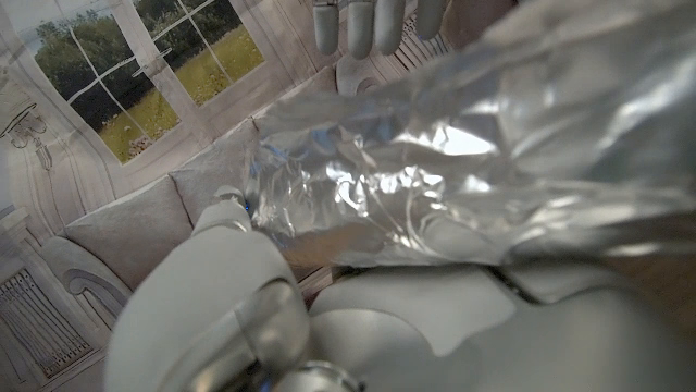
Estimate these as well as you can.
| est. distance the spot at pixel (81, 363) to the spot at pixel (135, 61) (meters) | 0.53 |
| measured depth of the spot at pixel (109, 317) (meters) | 0.45 |
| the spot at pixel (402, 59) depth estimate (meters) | 0.49 |
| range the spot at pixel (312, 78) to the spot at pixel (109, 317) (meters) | 0.57 |
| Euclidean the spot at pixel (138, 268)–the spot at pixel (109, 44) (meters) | 0.38 |
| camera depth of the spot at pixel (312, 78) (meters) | 0.49 |
